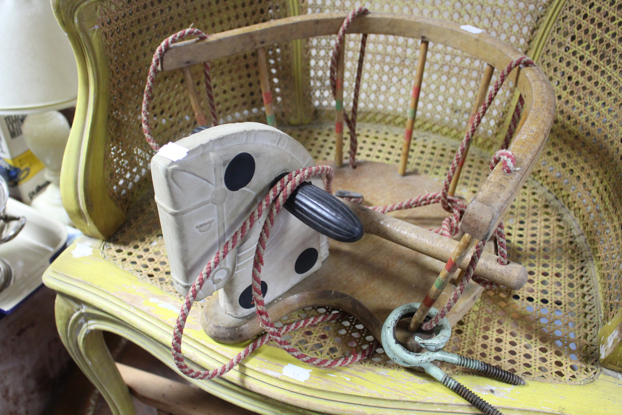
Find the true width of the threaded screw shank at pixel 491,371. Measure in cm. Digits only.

0.9

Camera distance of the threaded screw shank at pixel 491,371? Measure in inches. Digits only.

20.7

